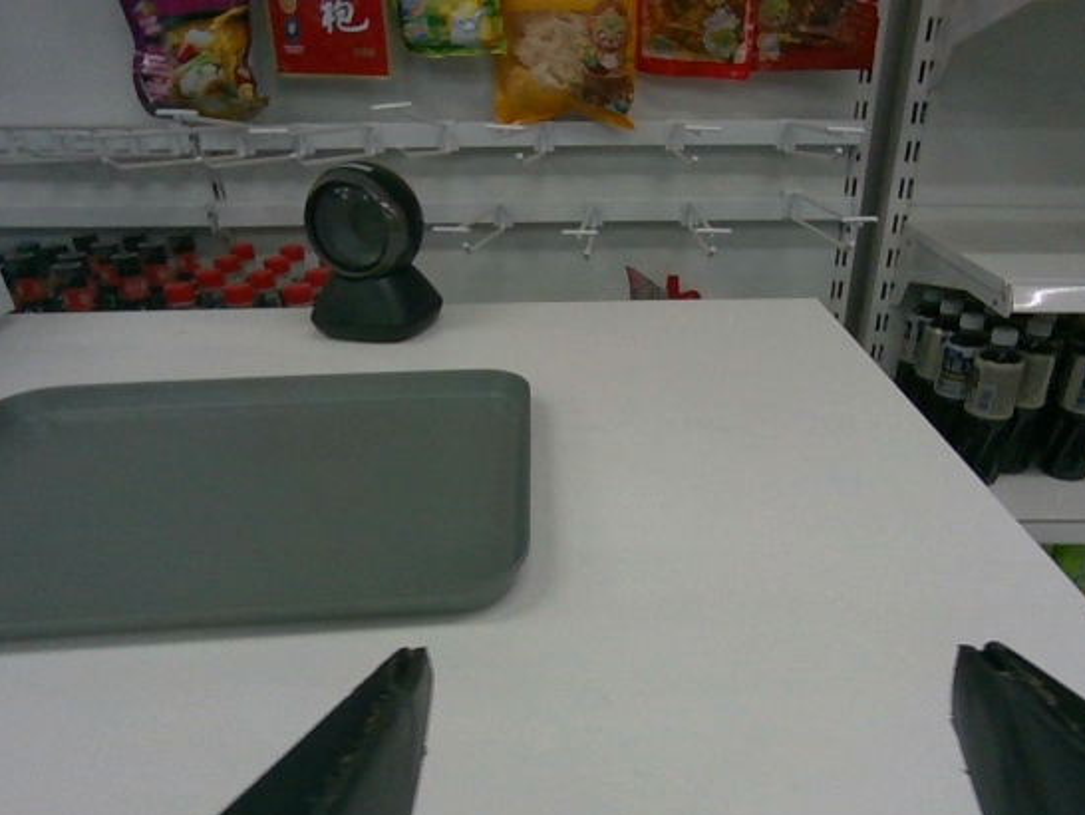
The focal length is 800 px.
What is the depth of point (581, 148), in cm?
107.3
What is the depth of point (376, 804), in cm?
8.2
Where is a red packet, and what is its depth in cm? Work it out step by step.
Position in the image: (326, 38)
Endpoints: (273, 38), (388, 38)
Size in pixels = 388 - 273 = 115 px
Physical size ≈ 14.4 cm
Distance from the camera = focal length · physical size / size in pixels = 800 · 14.4 / 115 = 100.2 cm
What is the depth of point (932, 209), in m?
1.133
